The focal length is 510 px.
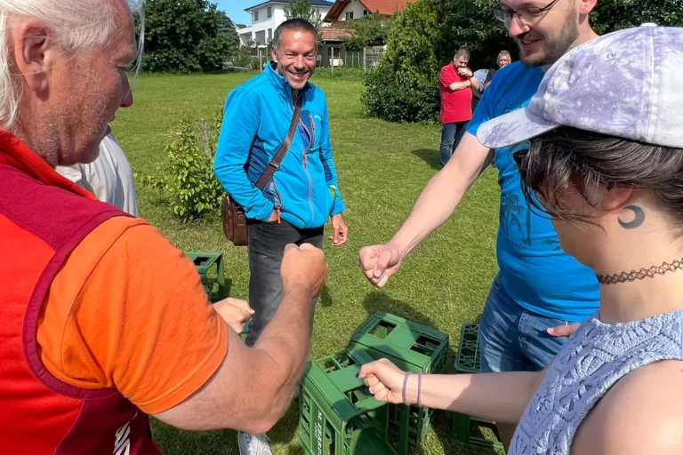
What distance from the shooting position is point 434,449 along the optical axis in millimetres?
3033

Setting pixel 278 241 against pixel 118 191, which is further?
pixel 278 241

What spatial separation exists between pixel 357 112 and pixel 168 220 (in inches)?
413

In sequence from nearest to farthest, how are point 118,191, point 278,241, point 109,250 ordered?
1. point 109,250
2. point 118,191
3. point 278,241

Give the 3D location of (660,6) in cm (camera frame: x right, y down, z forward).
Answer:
(667, -462, 1066)

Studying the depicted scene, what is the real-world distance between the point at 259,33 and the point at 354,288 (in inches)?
2713

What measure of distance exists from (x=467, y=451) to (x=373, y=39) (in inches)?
1411

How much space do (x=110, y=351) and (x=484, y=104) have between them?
1856mm

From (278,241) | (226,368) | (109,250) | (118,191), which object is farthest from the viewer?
(278,241)

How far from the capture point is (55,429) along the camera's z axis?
912 millimetres

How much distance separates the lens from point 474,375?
5.14 feet

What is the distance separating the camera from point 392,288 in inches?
194

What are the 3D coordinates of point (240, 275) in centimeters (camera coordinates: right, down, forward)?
(-102, 49, 514)

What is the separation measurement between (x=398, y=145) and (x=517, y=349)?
937 cm

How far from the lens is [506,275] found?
2172 mm

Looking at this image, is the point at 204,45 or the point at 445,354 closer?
the point at 445,354

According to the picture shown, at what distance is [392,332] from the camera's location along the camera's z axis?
309 centimetres

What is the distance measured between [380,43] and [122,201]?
36122 mm

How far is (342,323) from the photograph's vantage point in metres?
4.29

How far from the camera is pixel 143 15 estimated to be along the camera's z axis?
138 centimetres

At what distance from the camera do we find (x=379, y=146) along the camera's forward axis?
11.1 metres

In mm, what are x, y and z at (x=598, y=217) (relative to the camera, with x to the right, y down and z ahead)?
(497, -20, 984)

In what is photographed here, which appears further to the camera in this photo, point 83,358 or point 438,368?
point 438,368
